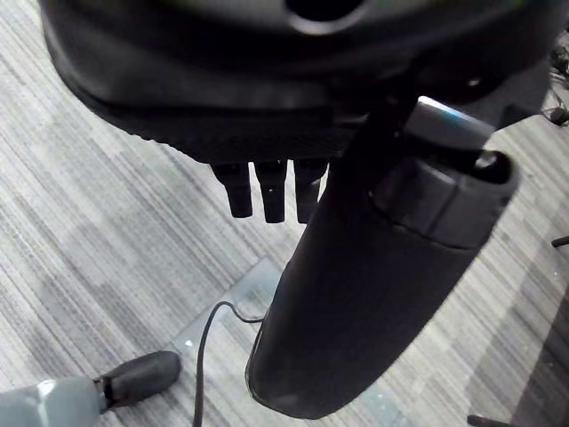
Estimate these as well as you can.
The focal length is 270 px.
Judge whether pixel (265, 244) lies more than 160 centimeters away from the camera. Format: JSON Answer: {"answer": false}
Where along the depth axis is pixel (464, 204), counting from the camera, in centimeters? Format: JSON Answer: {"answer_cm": 4.7}
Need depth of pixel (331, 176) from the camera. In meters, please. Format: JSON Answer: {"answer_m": 0.066}
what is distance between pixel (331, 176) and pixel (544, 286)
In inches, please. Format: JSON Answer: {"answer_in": 52.0}
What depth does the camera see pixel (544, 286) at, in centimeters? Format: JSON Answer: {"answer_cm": 99.4}
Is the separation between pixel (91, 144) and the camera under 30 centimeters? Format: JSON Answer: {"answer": false}
